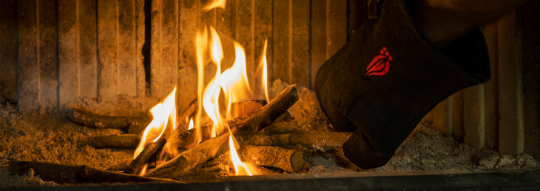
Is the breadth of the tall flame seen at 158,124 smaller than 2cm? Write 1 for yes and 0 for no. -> 0
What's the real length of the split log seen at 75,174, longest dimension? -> Roughly 24.4cm.
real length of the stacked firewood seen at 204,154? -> Roughly 57.2cm.
